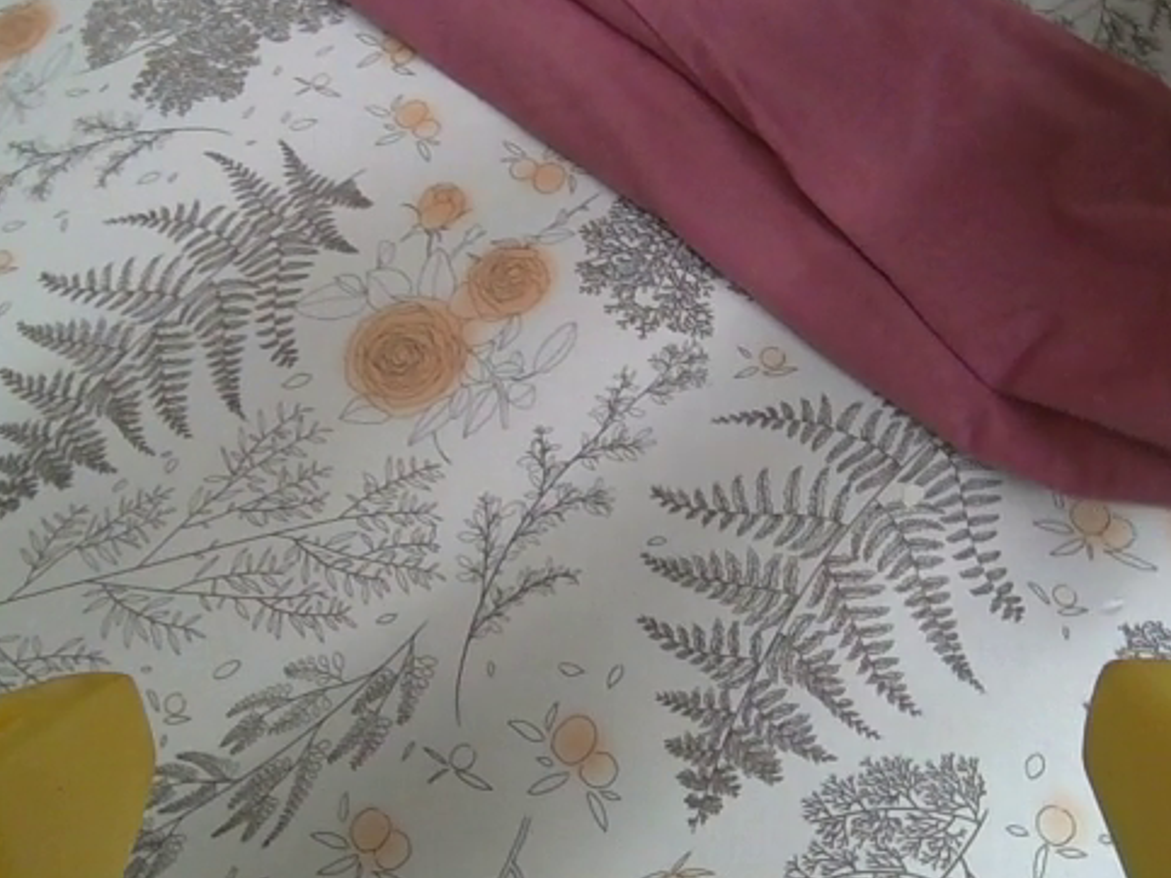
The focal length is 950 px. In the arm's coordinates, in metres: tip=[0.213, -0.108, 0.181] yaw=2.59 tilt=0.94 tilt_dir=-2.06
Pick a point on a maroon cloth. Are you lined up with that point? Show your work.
Maroon cloth: at (1099, 272)
Spot straight below the gripper: (675, 804)
Offset right in the picture ≈ 0.136 m
Offset up in the picture ≈ 0.143 m
Picture right, in the arm's axes = (cos(yaw), sin(yaw)) = (cos(2.59), sin(2.59)) = (-0.852, 0.524)
Picture up, in the arm's axes = (-sin(yaw), cos(yaw)) = (-0.524, -0.852)
Move = offset right · picture right + offset up · picture up = 0.136 · (-0.852, 0.524) + 0.143 · (-0.524, -0.852) = (-0.191, -0.051) m
Target = tip + move = (0.213, -0.108) + (-0.191, -0.051) = (0.022, -0.159) m
Distance to move = √((-0.191)² + (-0.051)²) = 0.198 m
Lined up (within 0.02 m)? 0.198 ≥ 0.02, so no
